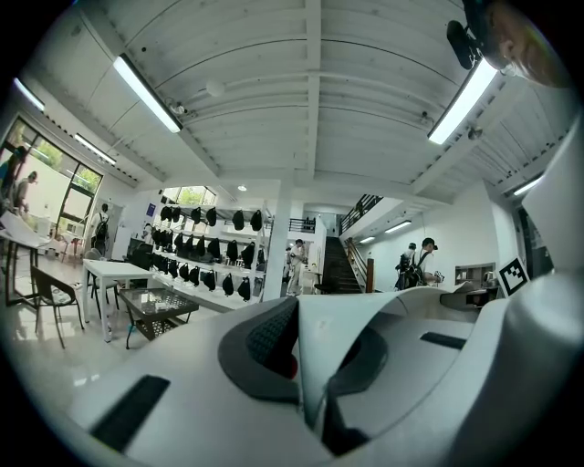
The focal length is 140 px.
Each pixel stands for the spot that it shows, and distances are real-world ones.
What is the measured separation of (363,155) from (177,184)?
4.028 meters

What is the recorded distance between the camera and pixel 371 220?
13.300 ft

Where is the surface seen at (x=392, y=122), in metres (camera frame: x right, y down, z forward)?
(1.169, -1.284, 1.153)

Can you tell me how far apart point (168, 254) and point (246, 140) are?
2.133 metres

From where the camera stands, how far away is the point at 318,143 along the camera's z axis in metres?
1.747

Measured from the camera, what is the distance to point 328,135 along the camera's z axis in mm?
1584

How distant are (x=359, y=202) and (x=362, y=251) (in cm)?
236.9

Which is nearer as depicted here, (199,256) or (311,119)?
(311,119)

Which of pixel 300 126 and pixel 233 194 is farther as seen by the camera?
pixel 233 194

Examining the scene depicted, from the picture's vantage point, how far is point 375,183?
7.357ft

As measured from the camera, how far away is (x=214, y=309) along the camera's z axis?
2093 millimetres

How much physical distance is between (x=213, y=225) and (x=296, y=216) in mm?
6796

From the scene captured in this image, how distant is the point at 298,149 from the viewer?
1914 mm

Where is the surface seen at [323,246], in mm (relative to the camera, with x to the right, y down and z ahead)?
(895, 445, 4010)

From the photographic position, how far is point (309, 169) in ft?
7.063

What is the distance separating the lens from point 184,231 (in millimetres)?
1751

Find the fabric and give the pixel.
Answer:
(351, 333)

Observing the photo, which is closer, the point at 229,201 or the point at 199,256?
the point at 199,256
